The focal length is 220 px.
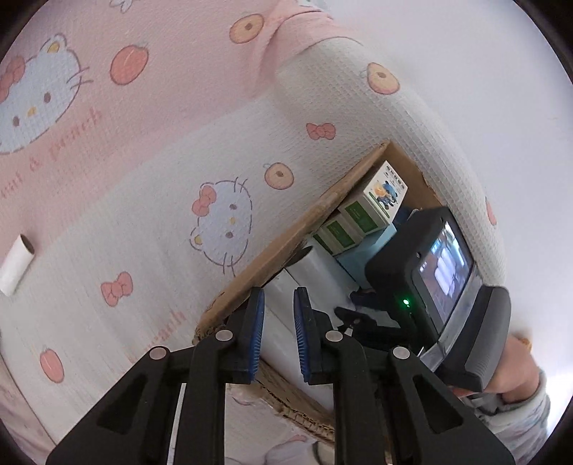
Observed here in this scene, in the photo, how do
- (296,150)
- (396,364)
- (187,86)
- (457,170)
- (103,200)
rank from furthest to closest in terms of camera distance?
(296,150) > (187,86) > (103,200) > (457,170) > (396,364)

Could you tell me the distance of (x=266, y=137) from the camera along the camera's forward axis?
39.8cm

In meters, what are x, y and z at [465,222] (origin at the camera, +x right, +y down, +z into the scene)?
(0.263, -0.021, 0.234)

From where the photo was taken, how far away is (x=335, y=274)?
0.280 metres

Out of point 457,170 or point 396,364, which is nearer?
point 396,364

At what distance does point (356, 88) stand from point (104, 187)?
413mm

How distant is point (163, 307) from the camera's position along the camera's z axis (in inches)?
9.93

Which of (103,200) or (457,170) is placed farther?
(103,200)

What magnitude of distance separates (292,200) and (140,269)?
0.270 metres

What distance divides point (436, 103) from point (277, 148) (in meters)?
0.313

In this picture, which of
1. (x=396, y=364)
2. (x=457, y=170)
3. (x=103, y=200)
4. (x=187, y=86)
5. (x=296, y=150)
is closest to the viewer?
(x=396, y=364)

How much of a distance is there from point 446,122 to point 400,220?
203 millimetres

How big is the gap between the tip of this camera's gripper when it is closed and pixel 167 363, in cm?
8.1

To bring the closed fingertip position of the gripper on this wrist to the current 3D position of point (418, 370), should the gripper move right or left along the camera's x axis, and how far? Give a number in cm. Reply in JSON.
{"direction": "right", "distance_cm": 4.8}

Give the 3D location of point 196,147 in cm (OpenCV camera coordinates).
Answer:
(-15.0, -15.6, 34.0)

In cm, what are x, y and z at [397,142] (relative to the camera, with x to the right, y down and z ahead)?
(16.1, -13.2, 25.7)

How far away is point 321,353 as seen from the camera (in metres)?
0.072

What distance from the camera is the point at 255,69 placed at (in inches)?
12.49

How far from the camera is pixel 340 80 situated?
0.257 metres

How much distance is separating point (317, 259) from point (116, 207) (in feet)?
0.990

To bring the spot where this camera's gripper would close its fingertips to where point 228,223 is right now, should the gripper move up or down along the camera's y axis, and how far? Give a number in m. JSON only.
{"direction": "up", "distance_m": 0.055}

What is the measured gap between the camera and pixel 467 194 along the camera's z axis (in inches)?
8.86

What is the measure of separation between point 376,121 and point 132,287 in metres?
0.413

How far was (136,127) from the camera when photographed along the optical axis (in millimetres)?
274

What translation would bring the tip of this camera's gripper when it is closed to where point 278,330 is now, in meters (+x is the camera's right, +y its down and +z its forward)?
(-0.004, 0.067, 0.094)

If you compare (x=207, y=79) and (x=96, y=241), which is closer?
(x=96, y=241)

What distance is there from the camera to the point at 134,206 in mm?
273
